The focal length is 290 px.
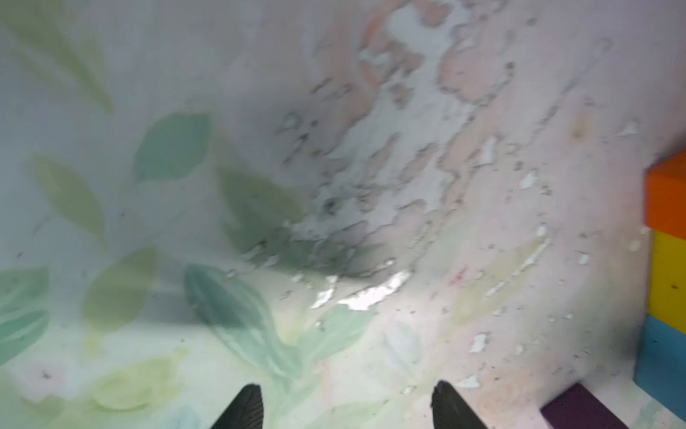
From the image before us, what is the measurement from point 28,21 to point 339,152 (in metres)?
0.082

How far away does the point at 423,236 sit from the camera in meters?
0.115

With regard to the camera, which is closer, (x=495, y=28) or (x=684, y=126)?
(x=495, y=28)

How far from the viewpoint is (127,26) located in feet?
0.249

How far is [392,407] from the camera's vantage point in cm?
14.5

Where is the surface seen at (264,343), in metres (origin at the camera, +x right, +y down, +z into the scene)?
(-0.031, 0.048, 0.117)

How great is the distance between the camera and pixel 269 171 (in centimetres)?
9.5

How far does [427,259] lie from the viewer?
119 millimetres

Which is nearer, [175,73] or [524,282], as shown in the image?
[175,73]

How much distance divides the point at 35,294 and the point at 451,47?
0.150 metres

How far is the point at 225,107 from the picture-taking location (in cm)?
8.6

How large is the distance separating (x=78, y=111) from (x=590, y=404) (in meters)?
0.257

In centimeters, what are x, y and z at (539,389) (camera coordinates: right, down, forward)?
(11.3, 9.4, 16.6)

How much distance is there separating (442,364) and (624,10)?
0.491ft

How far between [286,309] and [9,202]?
0.086 meters

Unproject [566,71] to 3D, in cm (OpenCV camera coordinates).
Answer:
(8.0, -4.8, 10.4)

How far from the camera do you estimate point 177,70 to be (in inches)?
3.19

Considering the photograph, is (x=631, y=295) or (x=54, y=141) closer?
(x=54, y=141)

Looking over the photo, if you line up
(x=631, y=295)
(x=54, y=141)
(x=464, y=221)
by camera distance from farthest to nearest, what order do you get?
(x=631, y=295) > (x=464, y=221) > (x=54, y=141)

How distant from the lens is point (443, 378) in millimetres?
145

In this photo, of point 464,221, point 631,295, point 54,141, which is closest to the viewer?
point 54,141

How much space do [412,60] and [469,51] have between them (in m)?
0.020

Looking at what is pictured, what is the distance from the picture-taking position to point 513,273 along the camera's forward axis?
0.431 ft
